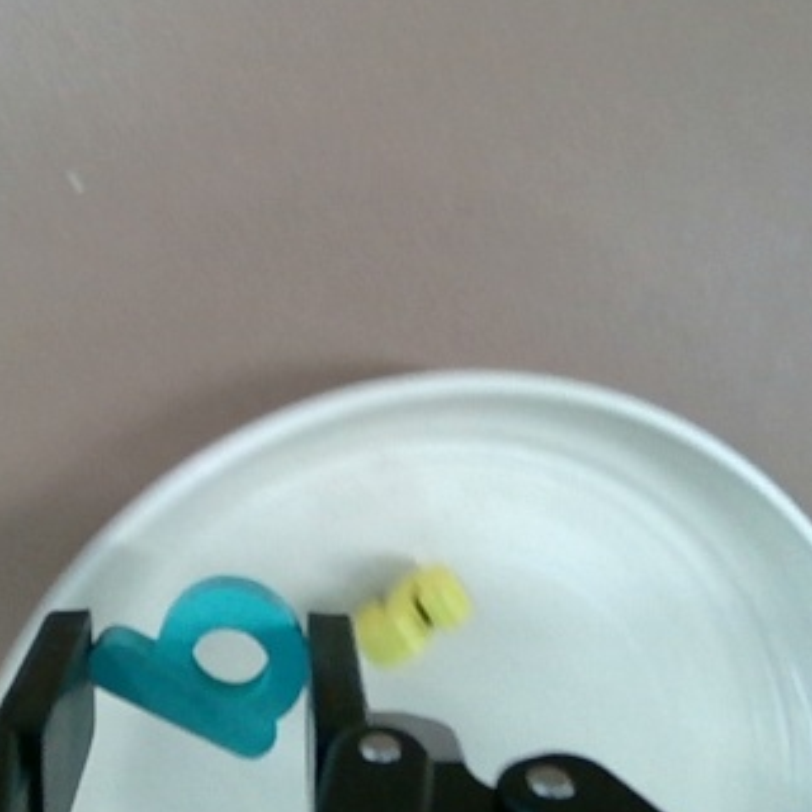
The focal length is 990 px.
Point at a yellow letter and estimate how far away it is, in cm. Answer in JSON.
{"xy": [414, 612], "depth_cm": 20.1}
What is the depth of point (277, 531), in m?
0.21
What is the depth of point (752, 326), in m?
0.23
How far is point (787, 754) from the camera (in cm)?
22.4
